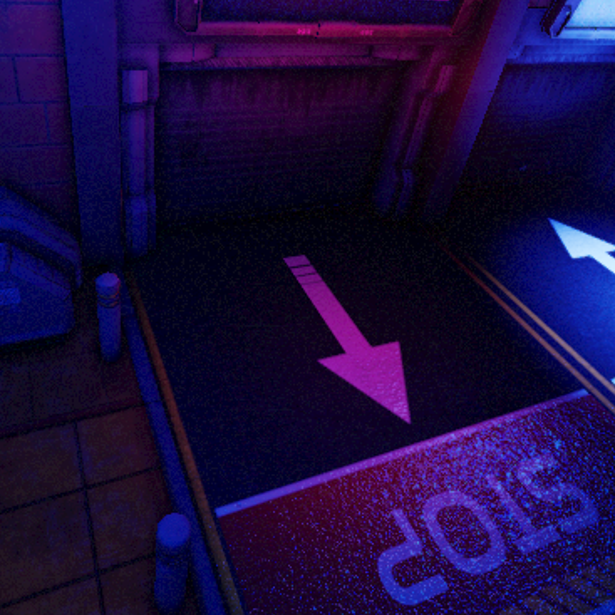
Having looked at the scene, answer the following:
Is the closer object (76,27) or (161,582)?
(161,582)

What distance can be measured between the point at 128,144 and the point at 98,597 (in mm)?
4634

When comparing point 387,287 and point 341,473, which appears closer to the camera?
point 341,473

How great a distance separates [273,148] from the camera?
769 centimetres

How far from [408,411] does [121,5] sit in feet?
17.1

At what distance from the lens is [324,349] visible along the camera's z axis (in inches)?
261

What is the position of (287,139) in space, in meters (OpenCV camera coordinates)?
(-0.32, -2.51, 7.70)

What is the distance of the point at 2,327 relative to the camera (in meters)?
5.00

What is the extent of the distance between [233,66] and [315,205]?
9.75 feet

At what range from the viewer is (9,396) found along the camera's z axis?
5.07 m

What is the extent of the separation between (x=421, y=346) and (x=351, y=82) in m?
3.82

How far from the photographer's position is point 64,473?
4674 mm

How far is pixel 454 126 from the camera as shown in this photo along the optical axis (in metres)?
7.80

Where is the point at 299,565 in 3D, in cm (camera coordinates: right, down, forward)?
(-11, 210, 479)

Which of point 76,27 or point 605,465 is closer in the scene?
point 76,27

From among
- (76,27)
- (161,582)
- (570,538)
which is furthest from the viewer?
(570,538)

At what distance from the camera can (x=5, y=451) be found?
4690 mm

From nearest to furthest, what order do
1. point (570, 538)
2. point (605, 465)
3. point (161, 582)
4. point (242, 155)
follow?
point (161, 582), point (570, 538), point (605, 465), point (242, 155)

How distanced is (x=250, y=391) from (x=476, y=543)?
8.23 ft

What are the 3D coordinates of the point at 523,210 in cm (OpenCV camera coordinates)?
(389, -185, 1015)

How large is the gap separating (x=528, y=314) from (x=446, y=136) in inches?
110

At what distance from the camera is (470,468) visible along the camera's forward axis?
19.2ft

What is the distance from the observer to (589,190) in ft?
37.0
